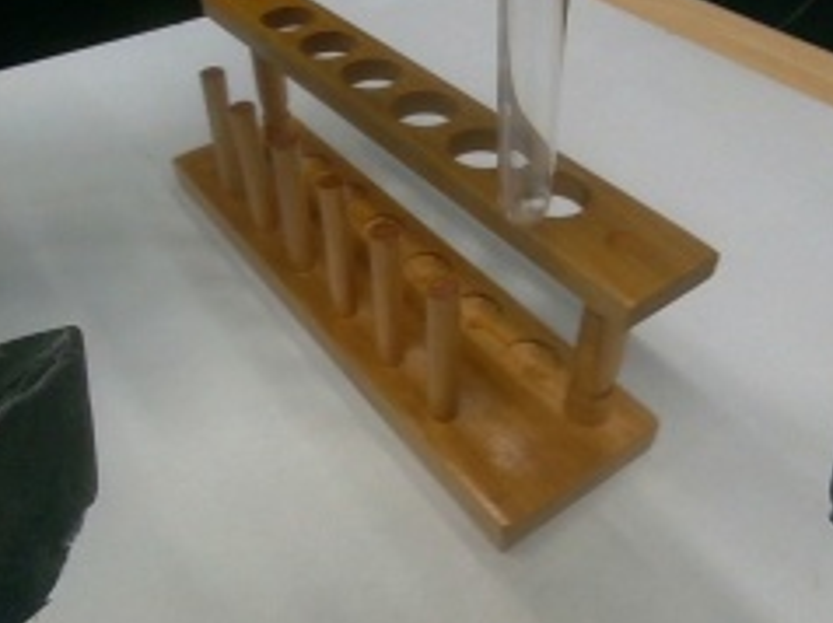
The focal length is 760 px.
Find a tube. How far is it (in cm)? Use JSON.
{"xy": [530, 54], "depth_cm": 15.2}
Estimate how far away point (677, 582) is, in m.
0.224
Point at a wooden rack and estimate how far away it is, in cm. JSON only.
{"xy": [435, 253], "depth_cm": 31.0}
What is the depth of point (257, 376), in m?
0.285
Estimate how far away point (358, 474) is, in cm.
25.3
